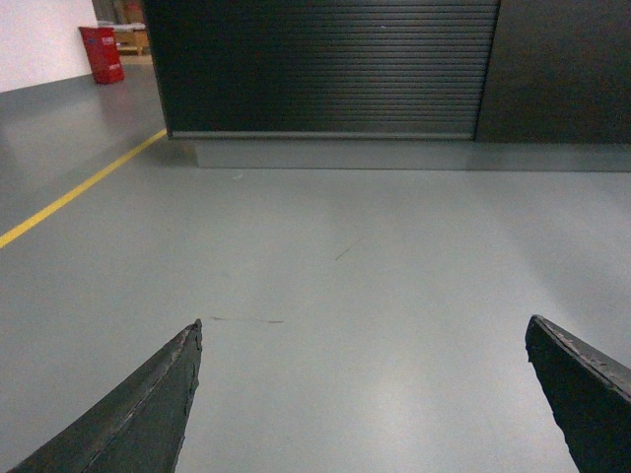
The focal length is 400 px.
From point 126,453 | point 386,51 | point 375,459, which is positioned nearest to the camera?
point 126,453

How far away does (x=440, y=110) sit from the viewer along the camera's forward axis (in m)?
1.589

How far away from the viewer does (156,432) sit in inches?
3.09

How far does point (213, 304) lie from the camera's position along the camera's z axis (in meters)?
1.014

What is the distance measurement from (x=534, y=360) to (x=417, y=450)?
2.179 ft

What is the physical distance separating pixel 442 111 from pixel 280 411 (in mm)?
1327

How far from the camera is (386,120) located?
1630 mm

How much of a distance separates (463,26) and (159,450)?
1.663 m

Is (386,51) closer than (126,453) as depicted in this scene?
No

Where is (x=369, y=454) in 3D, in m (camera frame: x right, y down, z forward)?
(0.077, 0.353, 0.661)

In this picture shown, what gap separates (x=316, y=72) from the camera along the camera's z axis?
1544 mm

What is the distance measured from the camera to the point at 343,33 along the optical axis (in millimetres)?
1466

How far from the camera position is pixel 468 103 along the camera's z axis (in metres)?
1.554

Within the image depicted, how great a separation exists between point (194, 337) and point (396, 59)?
1.624 m

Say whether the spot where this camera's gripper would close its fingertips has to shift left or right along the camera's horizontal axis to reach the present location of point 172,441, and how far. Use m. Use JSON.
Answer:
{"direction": "left", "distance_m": 0.044}

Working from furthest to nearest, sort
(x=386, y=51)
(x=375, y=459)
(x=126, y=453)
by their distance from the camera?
1. (x=386, y=51)
2. (x=375, y=459)
3. (x=126, y=453)

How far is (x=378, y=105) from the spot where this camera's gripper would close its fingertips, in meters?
1.627

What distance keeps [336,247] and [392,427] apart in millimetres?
669

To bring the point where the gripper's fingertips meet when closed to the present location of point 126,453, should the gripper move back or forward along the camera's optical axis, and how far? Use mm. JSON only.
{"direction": "back", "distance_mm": 33}

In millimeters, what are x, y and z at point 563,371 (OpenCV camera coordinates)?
(50, 27, 83)

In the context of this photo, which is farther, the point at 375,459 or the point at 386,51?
the point at 386,51

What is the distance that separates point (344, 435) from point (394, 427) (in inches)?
3.57

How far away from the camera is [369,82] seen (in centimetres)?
156.4

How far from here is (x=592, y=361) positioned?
89 mm

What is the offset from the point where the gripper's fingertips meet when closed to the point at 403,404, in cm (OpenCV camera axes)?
(14.2, 27.9, 64.2)

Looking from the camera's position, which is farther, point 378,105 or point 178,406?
point 378,105

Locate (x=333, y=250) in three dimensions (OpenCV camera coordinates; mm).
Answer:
(34, 20, 1265)
